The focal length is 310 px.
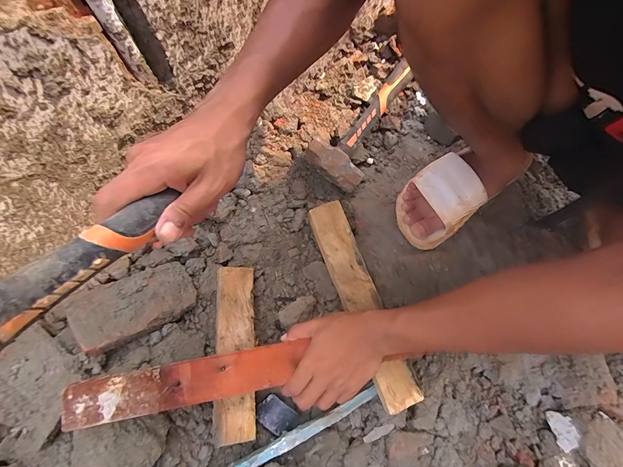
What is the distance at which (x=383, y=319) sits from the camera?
375 mm

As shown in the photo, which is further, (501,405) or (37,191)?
(501,405)

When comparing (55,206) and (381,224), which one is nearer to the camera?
(55,206)

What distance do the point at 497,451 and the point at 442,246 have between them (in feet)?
1.046

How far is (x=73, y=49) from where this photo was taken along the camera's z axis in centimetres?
31.0

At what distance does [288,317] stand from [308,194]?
22.2cm

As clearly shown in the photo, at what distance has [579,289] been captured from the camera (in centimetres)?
24.4

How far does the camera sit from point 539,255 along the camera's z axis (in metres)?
0.558

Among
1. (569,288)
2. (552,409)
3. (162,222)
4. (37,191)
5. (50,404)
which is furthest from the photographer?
(552,409)

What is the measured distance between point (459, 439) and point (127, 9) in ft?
2.280

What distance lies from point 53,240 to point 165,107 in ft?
0.796

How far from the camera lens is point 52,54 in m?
0.300

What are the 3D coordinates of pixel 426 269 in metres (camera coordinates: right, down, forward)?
(0.197, 0.061, 0.529)

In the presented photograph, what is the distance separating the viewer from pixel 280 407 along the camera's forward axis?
0.461 meters

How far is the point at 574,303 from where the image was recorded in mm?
243

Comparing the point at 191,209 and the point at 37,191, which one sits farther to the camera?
the point at 37,191

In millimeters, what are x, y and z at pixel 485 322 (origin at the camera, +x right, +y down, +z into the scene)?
(164, 84, 290)

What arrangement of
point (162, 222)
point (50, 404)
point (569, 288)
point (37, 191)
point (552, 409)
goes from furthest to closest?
point (552, 409) → point (50, 404) → point (37, 191) → point (569, 288) → point (162, 222)

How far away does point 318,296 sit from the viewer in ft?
1.775

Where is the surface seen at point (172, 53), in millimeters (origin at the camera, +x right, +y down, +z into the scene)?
(-173, -223, 384)

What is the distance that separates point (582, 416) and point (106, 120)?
0.781 meters

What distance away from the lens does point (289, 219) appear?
560mm

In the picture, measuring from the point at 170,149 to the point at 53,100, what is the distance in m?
0.210
